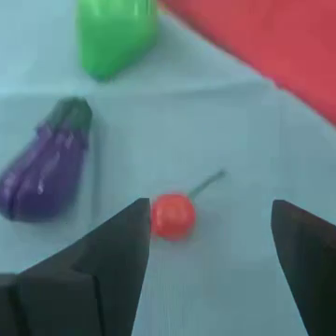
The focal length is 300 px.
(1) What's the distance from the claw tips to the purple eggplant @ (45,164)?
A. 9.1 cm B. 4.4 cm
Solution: A. 9.1 cm
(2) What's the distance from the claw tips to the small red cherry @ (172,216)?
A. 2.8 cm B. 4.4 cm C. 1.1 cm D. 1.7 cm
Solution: B. 4.4 cm
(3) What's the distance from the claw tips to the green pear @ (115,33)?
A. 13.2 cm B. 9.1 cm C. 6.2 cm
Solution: A. 13.2 cm
